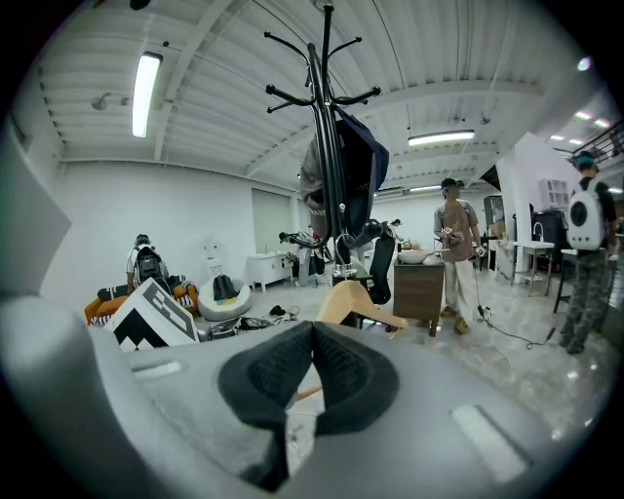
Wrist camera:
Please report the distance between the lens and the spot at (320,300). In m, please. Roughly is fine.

about 2.6 m

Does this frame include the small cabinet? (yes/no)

yes

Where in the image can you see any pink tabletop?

no pink tabletop visible

